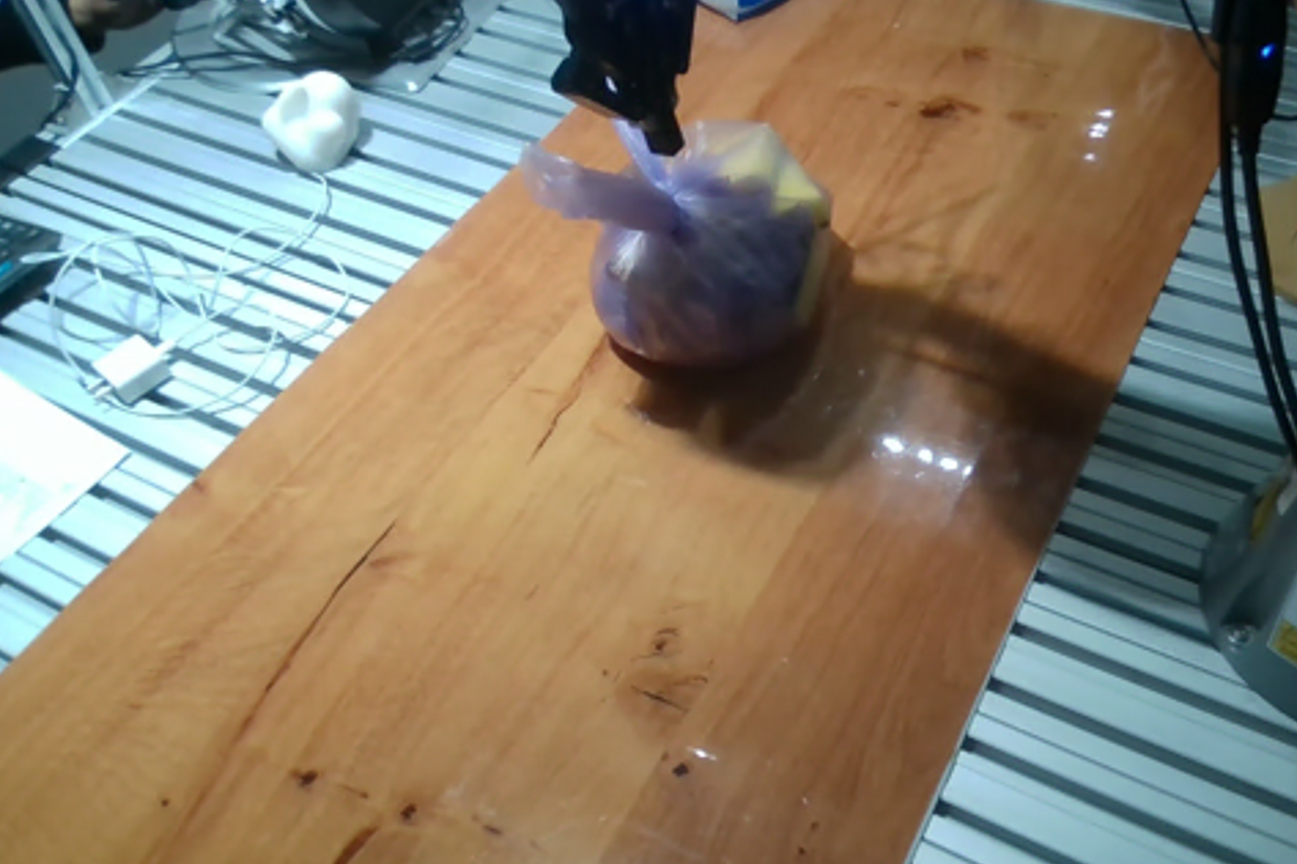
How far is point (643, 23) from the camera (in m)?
0.780
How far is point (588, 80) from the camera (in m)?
0.749
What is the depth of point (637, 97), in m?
0.798
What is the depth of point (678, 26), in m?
0.814
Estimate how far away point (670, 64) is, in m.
0.810
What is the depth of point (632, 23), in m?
0.760
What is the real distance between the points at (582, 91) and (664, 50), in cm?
7.3
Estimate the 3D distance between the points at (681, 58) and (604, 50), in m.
0.072
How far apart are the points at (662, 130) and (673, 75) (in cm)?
3.6
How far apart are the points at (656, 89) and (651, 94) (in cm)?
2.0
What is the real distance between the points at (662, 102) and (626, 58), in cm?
5.3
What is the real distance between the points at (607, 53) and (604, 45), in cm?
0.6
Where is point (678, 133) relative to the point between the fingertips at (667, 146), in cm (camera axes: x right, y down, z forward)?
0.9, -0.7, -1.0
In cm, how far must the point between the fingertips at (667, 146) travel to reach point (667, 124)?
1.6
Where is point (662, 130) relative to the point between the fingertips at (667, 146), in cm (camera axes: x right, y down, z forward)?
0.0, -0.6, -2.6
